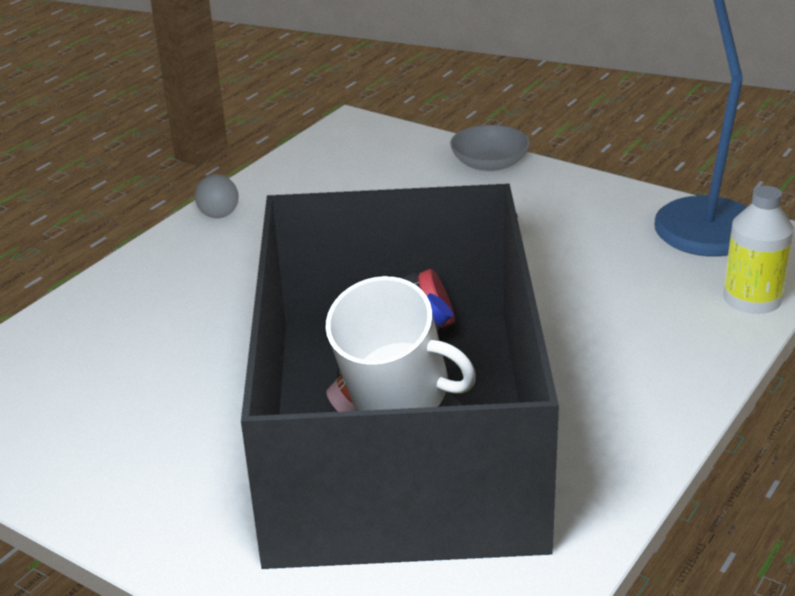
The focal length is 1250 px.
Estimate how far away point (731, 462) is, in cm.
260.9
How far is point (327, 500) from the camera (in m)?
1.07
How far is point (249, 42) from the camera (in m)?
4.62
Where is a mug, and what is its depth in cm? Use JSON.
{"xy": [387, 333], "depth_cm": 112.4}
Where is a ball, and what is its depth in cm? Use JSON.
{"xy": [216, 196], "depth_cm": 160.4}
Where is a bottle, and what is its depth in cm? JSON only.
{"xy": [758, 254], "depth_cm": 137.2}
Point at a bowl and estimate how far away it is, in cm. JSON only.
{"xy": [489, 146], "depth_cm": 176.8}
